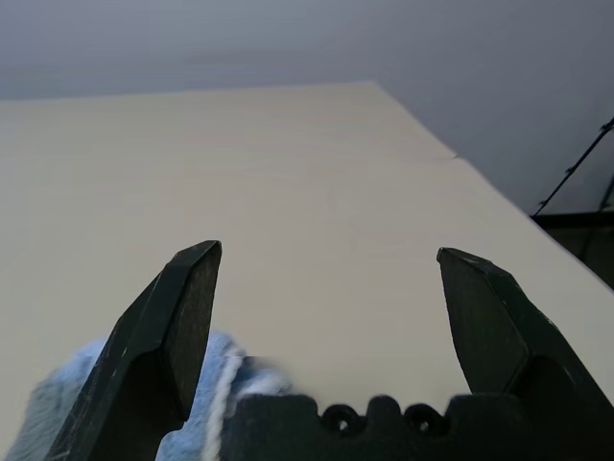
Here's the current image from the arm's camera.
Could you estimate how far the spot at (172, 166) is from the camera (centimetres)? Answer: 48.6 centimetres
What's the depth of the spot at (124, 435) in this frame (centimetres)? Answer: 6.5 centimetres
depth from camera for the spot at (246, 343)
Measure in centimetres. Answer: 23.6 centimetres
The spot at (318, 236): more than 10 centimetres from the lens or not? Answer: yes
